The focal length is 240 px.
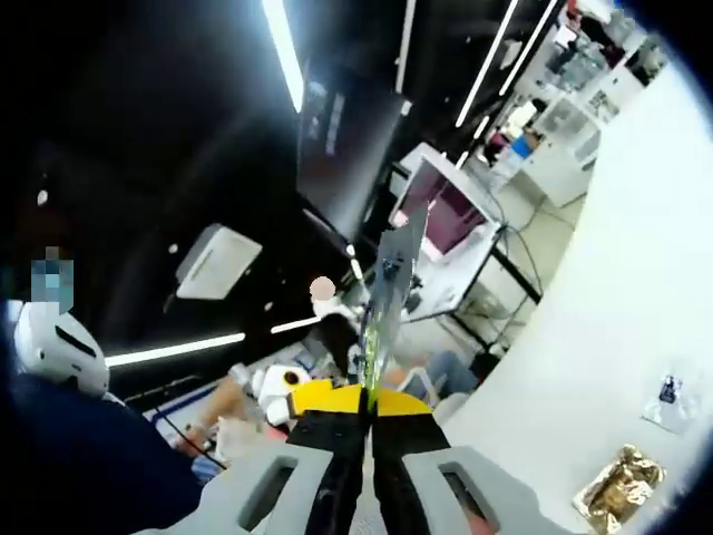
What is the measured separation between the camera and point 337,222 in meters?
0.882

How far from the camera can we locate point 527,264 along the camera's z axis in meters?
2.120

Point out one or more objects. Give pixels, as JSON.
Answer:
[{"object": "small clear sachet", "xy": [670, 401]}, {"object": "long white table", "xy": [602, 336]}, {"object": "crumpled gold foil packet", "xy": [619, 490]}]

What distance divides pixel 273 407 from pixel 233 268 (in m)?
3.137

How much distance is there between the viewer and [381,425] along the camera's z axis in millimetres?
72

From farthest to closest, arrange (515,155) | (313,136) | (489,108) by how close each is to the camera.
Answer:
(489,108) > (515,155) > (313,136)

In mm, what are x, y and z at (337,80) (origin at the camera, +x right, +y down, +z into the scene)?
(-84, -485, 424)

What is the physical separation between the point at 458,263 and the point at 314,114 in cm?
58.5

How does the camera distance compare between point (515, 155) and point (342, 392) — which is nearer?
point (342, 392)

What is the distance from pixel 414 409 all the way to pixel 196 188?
8.067 ft

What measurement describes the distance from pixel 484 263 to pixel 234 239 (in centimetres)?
268.0

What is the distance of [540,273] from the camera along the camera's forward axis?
70.67 inches

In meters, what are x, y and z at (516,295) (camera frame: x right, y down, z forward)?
(1.220, 0.146, 1.717)

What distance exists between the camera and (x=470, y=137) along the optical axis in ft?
13.872

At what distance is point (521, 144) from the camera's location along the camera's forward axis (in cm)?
199.5

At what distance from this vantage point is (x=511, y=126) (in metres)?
3.511

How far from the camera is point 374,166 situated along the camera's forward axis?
1.851ft

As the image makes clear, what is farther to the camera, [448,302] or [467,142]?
[467,142]
